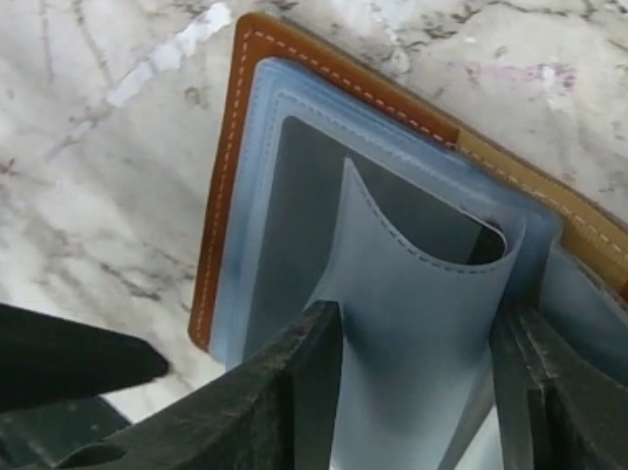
- distance camera to the point at (55, 191): 263 mm
- nearer to lens (the point at (299, 237) / the point at (67, 123)): The point at (299, 237)
- the point at (274, 412) z distance from camera: 95 mm
- line length the point at (299, 237) to the point at (67, 123): 110 mm
- the point at (174, 255) camera range: 229 mm
- the point at (451, 71) or the point at (279, 278) farther away: The point at (279, 278)
- distance from the point at (174, 255) to the point at (55, 191): 60 mm
